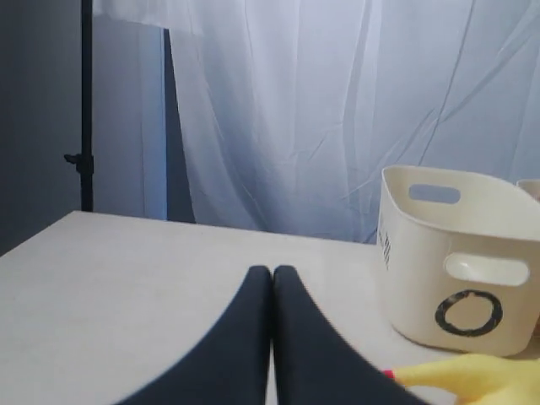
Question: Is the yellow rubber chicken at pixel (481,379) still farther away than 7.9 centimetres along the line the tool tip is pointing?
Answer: Yes

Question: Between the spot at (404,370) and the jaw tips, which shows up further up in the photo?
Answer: The jaw tips

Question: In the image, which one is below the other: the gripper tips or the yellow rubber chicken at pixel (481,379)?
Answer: The yellow rubber chicken at pixel (481,379)

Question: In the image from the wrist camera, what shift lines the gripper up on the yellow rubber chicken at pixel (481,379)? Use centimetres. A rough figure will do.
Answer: Right 16 centimetres, down 17 centimetres

